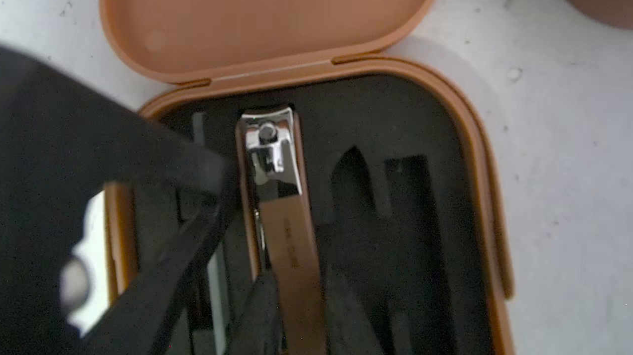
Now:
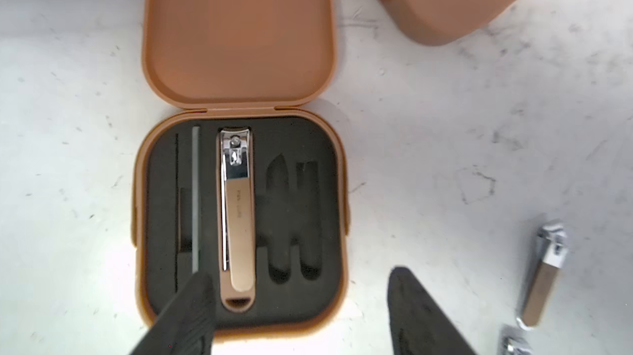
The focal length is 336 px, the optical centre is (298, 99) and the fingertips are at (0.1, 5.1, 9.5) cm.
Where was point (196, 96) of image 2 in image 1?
[193, 60]
